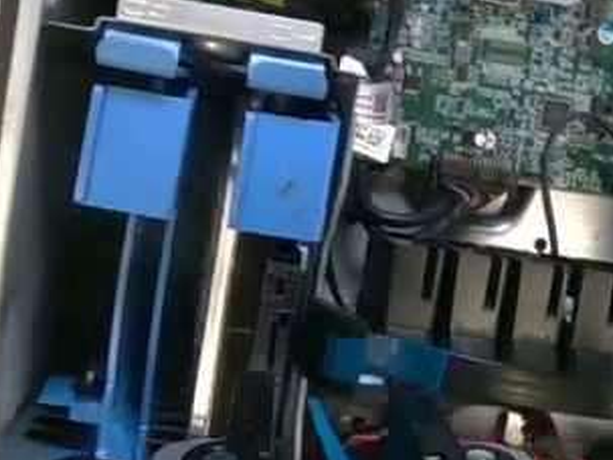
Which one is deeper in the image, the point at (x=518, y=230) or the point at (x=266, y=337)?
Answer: The point at (x=518, y=230).
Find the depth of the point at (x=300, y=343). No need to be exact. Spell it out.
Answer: One hundred eighty-seven millimetres.
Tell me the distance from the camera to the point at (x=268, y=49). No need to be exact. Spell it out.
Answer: One hundred seventy-three millimetres.
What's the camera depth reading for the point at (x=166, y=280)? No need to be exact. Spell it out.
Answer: Two hundred sixteen millimetres.
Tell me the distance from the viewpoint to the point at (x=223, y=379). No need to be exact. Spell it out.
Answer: One hundred eighty-seven millimetres.
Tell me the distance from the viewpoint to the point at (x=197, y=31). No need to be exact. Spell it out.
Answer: One hundred sixty-seven millimetres.
